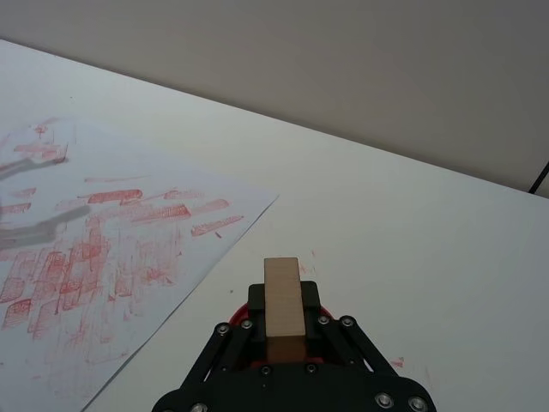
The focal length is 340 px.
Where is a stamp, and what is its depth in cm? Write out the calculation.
Position in the image: (282, 300)
Edges: (265, 310), (303, 309)
Size in the image = √((303 - 265)² + (310 - 309)²) = 38 px
Physical size ≈ 1.7 cm
Depth = focal length · physical size / size in the image = 340 · 1.7 / 38 = 15.2 cm
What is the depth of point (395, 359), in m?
0.180
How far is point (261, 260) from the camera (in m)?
0.228
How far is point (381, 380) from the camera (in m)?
0.102
